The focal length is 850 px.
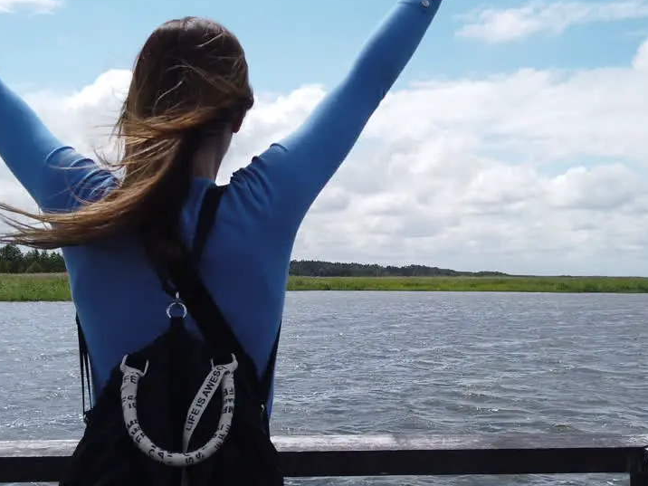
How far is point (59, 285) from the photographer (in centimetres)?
7885

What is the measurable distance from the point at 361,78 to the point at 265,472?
84 cm

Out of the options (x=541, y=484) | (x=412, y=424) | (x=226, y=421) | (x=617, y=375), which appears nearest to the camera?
(x=226, y=421)

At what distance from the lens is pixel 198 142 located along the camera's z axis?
1642 mm

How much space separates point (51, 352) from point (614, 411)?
70.5 ft

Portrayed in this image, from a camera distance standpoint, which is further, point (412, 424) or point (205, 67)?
point (412, 424)

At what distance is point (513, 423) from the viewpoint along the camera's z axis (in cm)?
1527

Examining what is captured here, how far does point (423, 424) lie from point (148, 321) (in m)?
14.0

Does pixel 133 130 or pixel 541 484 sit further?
pixel 541 484

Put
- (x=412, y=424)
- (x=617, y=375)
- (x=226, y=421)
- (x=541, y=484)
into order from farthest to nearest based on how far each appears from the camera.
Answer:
(x=617, y=375) > (x=412, y=424) > (x=541, y=484) > (x=226, y=421)

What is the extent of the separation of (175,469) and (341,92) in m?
0.83

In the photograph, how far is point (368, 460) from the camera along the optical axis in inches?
109

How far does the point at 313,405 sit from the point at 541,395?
5.41 m

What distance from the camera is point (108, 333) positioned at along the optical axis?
5.37 ft

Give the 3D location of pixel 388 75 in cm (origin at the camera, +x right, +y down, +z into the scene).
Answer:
(14, -37, 187)

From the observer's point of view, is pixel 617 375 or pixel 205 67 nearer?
pixel 205 67

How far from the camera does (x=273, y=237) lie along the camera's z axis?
63.7 inches

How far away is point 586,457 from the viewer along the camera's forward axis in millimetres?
2821

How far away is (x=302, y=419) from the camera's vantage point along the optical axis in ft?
50.4

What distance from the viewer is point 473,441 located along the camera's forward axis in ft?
9.34

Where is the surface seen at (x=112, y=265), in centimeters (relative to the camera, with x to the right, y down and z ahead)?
(-40, 4, 161)

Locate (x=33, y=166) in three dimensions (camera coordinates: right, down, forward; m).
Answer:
(-0.59, -0.16, 1.72)

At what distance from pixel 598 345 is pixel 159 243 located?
1333 inches
